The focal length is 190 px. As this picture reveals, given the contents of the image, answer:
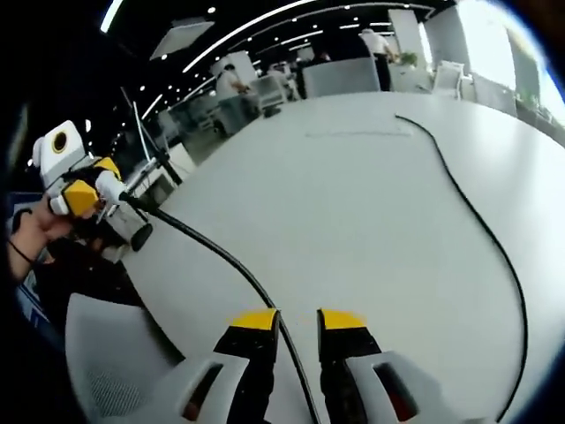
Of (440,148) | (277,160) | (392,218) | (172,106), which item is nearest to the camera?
(392,218)

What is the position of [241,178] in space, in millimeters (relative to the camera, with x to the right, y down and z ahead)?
(-124, -102, 450)

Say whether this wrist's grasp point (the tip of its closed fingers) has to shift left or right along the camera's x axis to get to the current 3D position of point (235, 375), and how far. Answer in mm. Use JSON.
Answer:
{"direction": "left", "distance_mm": 22}

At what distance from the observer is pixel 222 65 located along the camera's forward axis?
361.4 cm

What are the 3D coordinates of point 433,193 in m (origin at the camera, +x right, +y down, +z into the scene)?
(0.223, -0.042, 0.228)

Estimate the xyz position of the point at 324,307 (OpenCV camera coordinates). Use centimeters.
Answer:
(3.6, 9.4, 18.2)

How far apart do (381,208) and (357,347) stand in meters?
0.22

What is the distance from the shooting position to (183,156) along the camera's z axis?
5.651ft

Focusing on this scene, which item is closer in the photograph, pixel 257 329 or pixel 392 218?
pixel 257 329

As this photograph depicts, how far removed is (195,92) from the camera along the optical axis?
410.4cm

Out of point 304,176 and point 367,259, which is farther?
point 304,176

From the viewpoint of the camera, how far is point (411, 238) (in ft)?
0.65

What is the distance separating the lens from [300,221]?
0.28 metres

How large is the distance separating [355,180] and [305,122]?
425 millimetres

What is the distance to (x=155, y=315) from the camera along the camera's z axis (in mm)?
234

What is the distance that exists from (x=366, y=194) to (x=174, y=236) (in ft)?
1.36

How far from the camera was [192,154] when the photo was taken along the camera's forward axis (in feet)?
12.19

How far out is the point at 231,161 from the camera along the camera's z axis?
57.0 centimetres

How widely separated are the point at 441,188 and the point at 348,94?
0.86m

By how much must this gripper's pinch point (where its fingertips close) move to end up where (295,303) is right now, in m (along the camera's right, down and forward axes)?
(0.001, 0.033, 0.071)

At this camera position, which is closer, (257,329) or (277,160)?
(257,329)

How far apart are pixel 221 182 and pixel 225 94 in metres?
3.32

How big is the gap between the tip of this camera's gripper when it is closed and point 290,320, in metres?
0.07

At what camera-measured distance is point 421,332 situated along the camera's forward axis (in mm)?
123

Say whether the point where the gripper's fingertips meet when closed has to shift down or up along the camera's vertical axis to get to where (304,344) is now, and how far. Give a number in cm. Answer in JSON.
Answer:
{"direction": "down", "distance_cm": 6.5}

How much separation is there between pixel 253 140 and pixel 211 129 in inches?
177.53

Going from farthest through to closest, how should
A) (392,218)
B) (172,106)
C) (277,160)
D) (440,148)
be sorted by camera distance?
(172,106) > (277,160) > (440,148) > (392,218)
